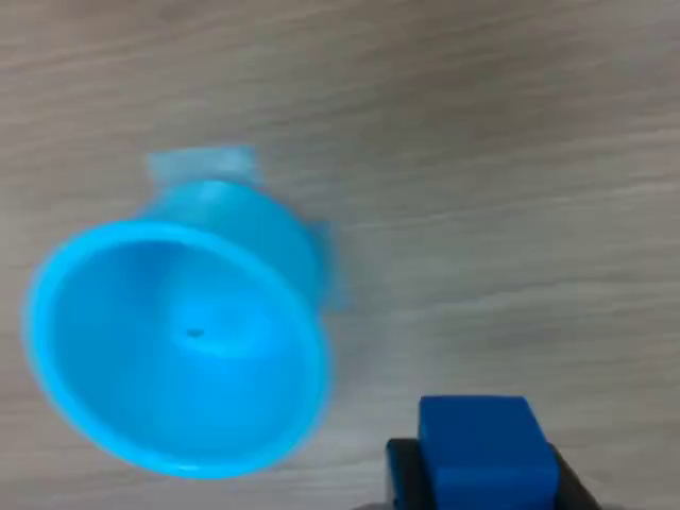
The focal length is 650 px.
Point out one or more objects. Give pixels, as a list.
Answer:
- blue cube (485, 452)

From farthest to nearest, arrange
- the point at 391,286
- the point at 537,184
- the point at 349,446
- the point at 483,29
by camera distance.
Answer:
the point at 349,446, the point at 391,286, the point at 537,184, the point at 483,29

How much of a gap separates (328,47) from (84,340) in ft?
0.457

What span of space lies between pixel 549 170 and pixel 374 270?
81 mm

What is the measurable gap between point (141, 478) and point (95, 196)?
0.153 m

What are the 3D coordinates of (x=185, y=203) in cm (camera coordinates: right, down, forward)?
(-5.4, -1.9, 22.9)

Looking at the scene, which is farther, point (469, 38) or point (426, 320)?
point (426, 320)

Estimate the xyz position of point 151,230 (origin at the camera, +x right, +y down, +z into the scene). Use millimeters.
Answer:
(-57, -8, 199)

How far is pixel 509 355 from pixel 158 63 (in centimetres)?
19.0

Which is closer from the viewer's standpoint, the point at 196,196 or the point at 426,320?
the point at 196,196

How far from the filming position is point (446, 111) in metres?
0.247

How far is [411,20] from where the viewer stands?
236mm

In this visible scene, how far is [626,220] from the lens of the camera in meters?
0.258

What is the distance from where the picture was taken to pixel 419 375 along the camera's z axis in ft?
0.971

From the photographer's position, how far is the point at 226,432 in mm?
250

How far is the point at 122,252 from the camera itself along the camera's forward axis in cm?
24.2

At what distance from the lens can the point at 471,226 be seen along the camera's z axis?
26.5 cm

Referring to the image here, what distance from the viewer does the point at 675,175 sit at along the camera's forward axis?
0.817 feet
